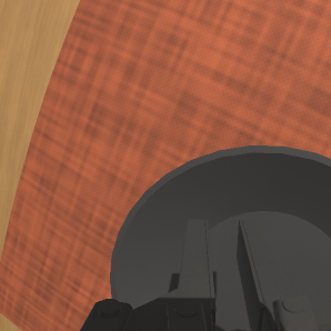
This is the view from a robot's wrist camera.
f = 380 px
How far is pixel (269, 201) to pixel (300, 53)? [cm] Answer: 6.9
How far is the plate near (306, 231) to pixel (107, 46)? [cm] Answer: 13.7
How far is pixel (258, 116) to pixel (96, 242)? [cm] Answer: 11.5
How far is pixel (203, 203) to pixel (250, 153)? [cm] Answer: 3.7
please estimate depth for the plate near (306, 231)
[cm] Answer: 16.8
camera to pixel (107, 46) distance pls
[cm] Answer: 19.2
